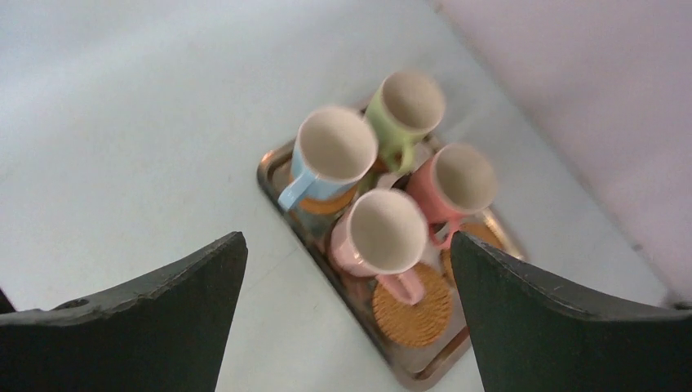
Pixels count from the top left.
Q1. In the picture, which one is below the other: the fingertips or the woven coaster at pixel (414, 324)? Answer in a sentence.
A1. In the picture, the woven coaster at pixel (414, 324) is below the fingertips.

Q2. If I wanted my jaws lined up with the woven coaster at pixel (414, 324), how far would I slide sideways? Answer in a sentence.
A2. The left/right displacement of the woven coaster at pixel (414, 324) relative to the tool tip is 8.2 centimeters right.

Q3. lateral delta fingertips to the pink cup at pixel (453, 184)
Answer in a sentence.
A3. The side offset from the fingertips to the pink cup at pixel (453, 184) works out to 12.6 centimeters right.

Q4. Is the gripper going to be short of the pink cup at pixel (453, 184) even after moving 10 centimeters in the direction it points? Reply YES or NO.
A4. YES.

